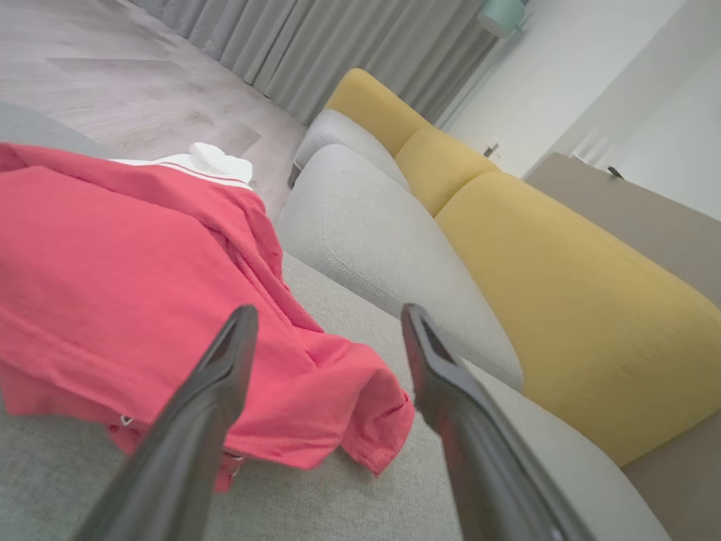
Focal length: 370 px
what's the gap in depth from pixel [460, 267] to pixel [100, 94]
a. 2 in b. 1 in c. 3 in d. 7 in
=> d. 7 in
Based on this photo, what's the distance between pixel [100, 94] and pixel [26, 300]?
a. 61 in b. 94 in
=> a. 61 in
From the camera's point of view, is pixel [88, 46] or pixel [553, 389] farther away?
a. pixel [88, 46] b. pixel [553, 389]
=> a. pixel [88, 46]
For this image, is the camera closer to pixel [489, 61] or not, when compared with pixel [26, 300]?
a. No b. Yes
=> a. No
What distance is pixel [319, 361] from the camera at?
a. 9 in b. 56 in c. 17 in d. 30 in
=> a. 9 in
